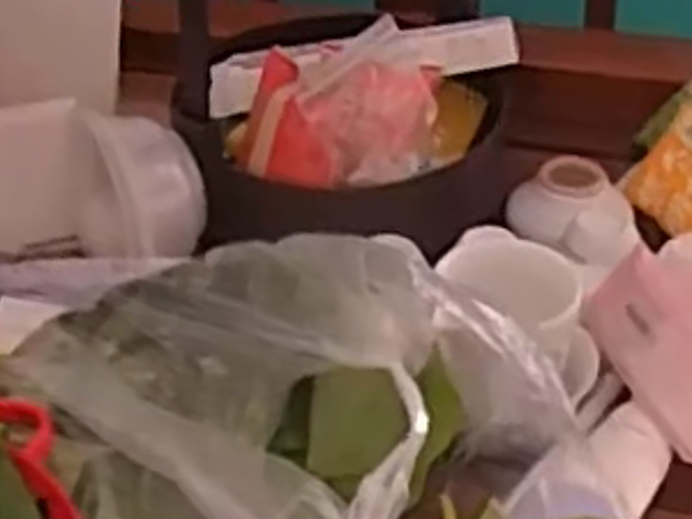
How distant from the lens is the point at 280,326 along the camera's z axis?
0.538 m

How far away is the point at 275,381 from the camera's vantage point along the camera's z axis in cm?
51.7

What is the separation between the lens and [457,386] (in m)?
0.619

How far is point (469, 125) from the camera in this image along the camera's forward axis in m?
0.869

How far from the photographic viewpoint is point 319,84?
778mm

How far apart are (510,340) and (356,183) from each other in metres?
0.261

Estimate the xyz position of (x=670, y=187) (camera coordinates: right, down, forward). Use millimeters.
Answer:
(200, -44, 826)

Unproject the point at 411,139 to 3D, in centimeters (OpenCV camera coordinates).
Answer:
(4.1, -7.4, 82.9)

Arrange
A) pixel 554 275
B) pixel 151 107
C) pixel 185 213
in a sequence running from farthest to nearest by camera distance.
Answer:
pixel 151 107, pixel 185 213, pixel 554 275

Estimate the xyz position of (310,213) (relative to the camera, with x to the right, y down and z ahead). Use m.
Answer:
(-0.021, -0.028, 0.805)

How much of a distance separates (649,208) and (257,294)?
0.360 m

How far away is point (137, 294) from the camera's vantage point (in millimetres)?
612

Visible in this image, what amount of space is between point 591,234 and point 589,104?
0.797ft

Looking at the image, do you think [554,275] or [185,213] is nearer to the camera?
[554,275]

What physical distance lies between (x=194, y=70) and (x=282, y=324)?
0.255 metres

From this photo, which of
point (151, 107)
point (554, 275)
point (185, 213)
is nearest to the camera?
point (554, 275)

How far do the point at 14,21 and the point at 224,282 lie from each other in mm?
384

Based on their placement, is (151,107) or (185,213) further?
(151,107)

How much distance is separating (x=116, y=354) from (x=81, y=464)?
0.059 m

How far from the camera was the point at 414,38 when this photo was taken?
33.40 inches

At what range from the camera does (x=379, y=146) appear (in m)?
0.804

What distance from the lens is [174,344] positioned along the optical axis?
57.4 centimetres
